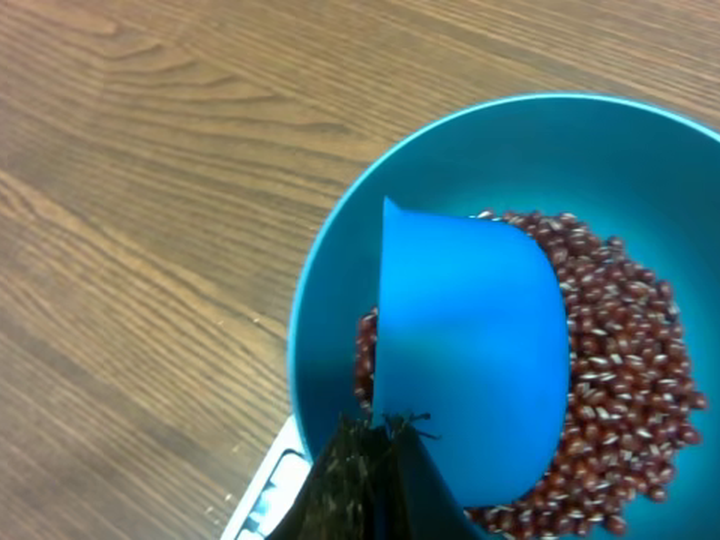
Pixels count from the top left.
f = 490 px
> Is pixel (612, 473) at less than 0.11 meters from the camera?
no
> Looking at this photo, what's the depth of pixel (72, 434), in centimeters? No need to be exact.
26 centimeters
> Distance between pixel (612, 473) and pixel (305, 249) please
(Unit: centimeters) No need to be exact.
18 centimeters
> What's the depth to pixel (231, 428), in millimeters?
248 millimeters
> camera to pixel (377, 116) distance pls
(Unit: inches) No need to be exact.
11 inches
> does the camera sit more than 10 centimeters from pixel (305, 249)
yes
